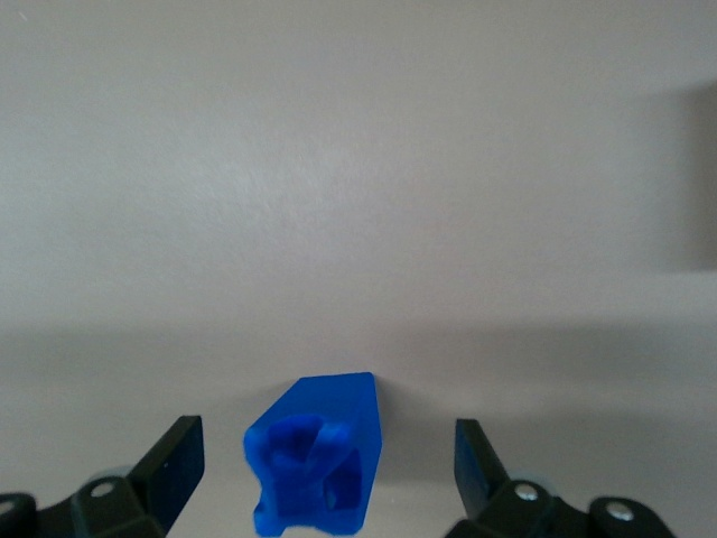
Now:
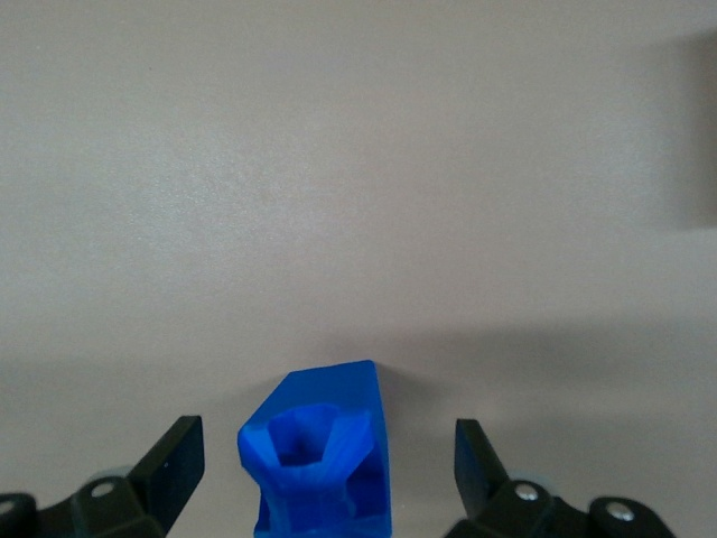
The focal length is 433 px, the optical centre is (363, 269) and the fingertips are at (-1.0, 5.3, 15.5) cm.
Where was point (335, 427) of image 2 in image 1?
[319, 436]
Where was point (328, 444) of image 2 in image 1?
[312, 450]
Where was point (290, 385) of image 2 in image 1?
[297, 391]
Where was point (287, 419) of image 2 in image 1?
[286, 425]
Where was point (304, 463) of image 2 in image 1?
[294, 464]
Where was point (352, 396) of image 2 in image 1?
[344, 407]
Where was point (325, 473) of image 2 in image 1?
[307, 474]
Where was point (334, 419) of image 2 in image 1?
[320, 429]
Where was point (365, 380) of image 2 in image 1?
[361, 392]
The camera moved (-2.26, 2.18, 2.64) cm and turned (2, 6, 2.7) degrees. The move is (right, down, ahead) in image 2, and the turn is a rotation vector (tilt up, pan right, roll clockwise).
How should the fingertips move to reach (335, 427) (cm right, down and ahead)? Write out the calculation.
In image 1: (319, 436)
Lens distortion: small
Corrected for the turn = (319, 436) rotated by (-2, -6, -2.7) degrees = (280, 459)
Parallax in x = 280 - 335 = -55 px
Pixels from centre = 280 - 363 = -83 px
Depth = (focal length * move right - pixels from centre * move ahead) / parallax = (433 * (-2.26) - (-83) * 2.64) / (-55) = (-978.58 - (-219.12)) / (-55) = -759.46 / (-55) = 13.8 cm
Right of the camera = (x - centre x) * depth / focal length = (335 - 363) * 13.8 / 433 = -0.9 cm
Down from the camera = (y - centre y) * depth / focal length = (427 - 269) * 13.8 / 433 = 5.0 cm
From the fingertips = (right, down, depth) - fingertips = (-0.9, 5.0, 13.8) - (-1.0, 5.3, 15.5) = (0.1, -0.3, -1.7) cm
Between the fingers? yes
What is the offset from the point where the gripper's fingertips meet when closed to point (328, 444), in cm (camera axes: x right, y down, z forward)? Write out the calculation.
In image 1: (312, 450)
Lens distortion: small
Corrected for the turn = (312, 450) rotated by (-2, -6, -2.7) degrees = (273, 475)
Parallax in x = 273 - 328 = -55 px
Pixels from centre = 273 - 363 = -90 px
Depth = (focal length * move right - pixels from centre * move ahead) / parallax = (433 * (-2.26) - (-90) * 2.64) / (-55) = (-978.58 - (-237.6)) / (-55) = -740.98 / (-55) = 13.5 cm
Right of the camera = (x - centre x) * depth / focal length = (328 - 363) * 13.5 / 433 = -1.1 cm
Down from the camera = (y - centre y) * depth / focal length = (444 - 269) * 13.5 / 433 = 5.5 cm
From the fingertips = (right, down, depth) - fingertips = (-1.1, 5.5, 13.5) - (-1.0, 5.3, 15.5) = (-0.1, 0.2, -2.0) cm
Between the fingers? yes
